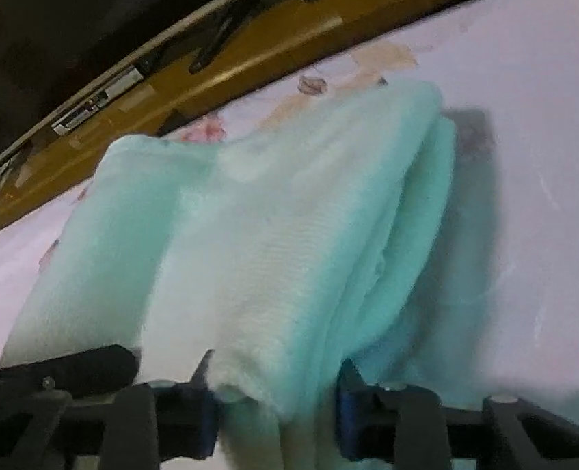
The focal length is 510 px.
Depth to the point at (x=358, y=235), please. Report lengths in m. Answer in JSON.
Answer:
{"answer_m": 0.152}
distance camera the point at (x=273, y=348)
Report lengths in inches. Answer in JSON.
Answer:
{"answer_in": 4.9}
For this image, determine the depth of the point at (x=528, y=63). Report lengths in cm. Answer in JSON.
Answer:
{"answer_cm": 23.6}
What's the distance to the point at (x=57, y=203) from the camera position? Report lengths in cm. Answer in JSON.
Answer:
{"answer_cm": 51.3}
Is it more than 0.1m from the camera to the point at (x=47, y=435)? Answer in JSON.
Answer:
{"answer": false}
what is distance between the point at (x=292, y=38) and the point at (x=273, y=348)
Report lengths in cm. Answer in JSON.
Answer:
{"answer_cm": 62.2}
